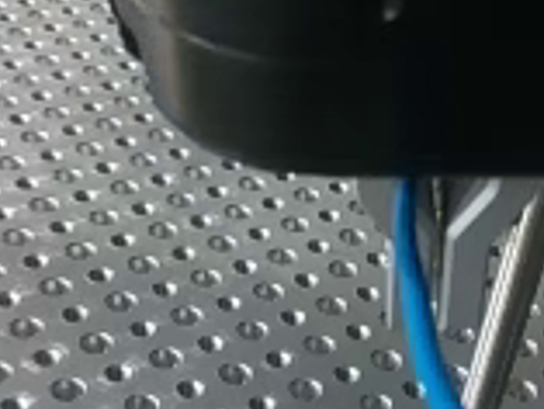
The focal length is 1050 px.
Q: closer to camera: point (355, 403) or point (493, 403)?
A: It's point (493, 403).
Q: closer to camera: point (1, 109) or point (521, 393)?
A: It's point (521, 393).
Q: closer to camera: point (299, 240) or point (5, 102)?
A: It's point (299, 240).
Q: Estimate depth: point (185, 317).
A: About 0.314 m.
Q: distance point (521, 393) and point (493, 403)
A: Around 0.112 m.
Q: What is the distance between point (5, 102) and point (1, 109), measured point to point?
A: Around 0.009 m, point to point.
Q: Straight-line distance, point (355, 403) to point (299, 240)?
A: It's about 0.079 m.
